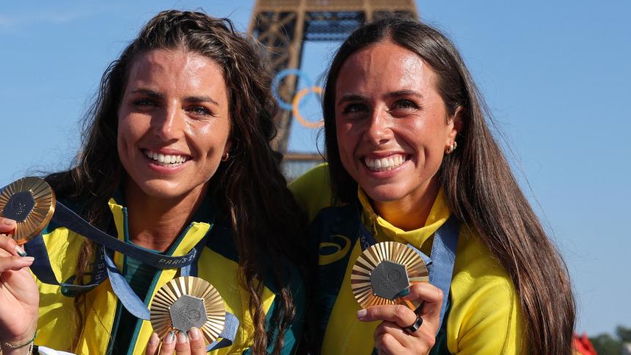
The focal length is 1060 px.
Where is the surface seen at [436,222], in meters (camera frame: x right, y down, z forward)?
(0.40, 0.15, 3.50)

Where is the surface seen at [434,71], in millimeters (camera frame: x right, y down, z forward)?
(393, -353, 3522)

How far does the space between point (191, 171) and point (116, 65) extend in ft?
2.06

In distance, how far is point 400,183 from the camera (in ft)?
11.2

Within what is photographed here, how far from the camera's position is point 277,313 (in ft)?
11.9

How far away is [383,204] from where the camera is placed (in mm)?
3604

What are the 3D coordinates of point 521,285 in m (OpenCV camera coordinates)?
(0.66, 0.34, 3.38)

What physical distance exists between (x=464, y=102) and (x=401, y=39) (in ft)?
1.06

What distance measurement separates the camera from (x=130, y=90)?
3.56m

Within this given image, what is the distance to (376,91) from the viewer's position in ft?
11.3

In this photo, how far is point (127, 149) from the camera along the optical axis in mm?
3524

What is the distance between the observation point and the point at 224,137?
368cm

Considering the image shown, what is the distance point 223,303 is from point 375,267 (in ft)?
1.74

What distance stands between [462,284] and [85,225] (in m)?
1.23

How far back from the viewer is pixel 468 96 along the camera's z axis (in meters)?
3.61

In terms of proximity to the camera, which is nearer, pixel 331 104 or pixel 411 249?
pixel 411 249

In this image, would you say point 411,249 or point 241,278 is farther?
point 241,278

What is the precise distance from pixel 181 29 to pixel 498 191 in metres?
1.23

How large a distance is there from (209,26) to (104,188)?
0.69 meters

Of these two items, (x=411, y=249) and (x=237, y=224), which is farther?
(x=237, y=224)

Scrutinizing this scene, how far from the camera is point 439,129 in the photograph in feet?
11.5
